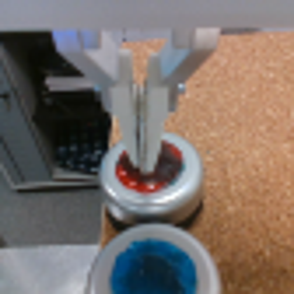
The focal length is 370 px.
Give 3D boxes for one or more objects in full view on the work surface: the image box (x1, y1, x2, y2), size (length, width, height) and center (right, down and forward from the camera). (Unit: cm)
- silver metal container: [102, 133, 203, 224], [6.5, 5.8, 3.7], [0.4, 2.9, 24.6] cm

